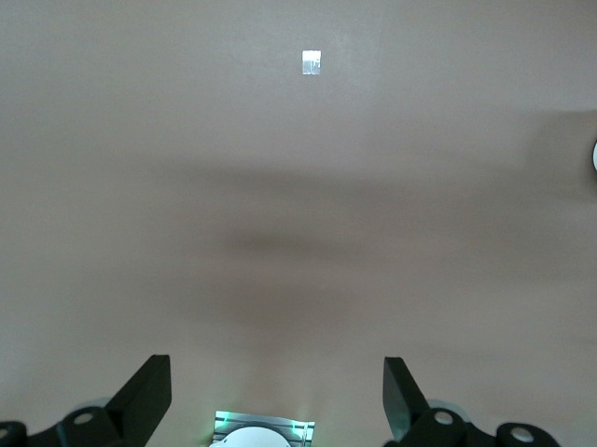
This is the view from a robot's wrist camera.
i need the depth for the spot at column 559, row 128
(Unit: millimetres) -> 525 mm
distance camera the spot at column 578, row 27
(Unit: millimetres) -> 481 mm
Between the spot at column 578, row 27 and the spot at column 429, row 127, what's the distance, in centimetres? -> 22.4 cm
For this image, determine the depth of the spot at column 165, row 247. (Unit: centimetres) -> 59.3 cm
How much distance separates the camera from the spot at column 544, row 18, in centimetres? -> 47.7 cm
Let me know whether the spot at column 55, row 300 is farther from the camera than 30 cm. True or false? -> true
